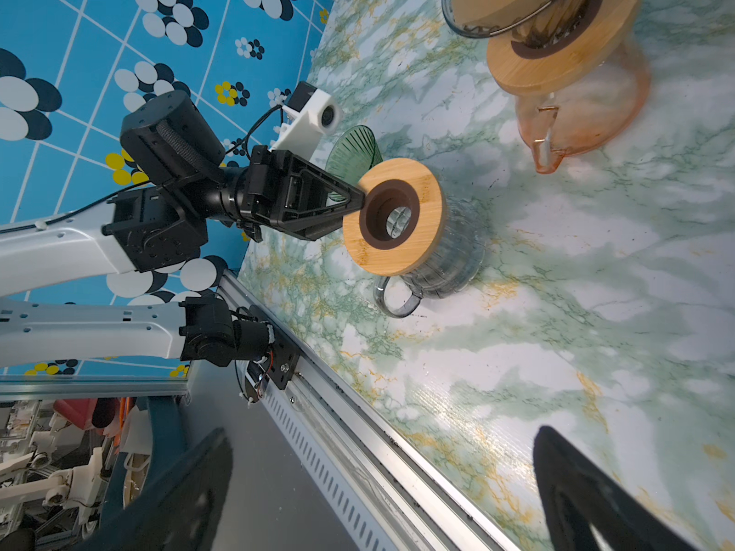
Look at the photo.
### Measure the metal rail @ (345, 453) to the green ribbed dripper @ (354, 145), straight line. Tell me briefly.
Estimated: 37.5 cm.

### How far does the green ribbed dripper @ (354, 145) lie from the point of view of this shot? Answer in a sentence.
Its depth is about 40.9 cm.

### The metal rail @ (345, 453) — depth? Tell me briefly.
Maybe 39.4 cm.

### Depth-wise, which is further back, pixel (93, 219) or pixel (159, 20)? Answer in a sentence.
Pixel (159, 20) is the more distant one.

### What distance separates pixel (431, 278) from pixel (698, 144)? Answer in a sentence.
The distance is about 22.5 cm.

### Is pixel (663, 456) in front of pixel (531, 474), as seen from the camera? Write 1 for yes and 0 for no.
1

### Can you tell how far pixel (698, 144) is from the camera? Tell me briefly.
21.7 cm from the camera.

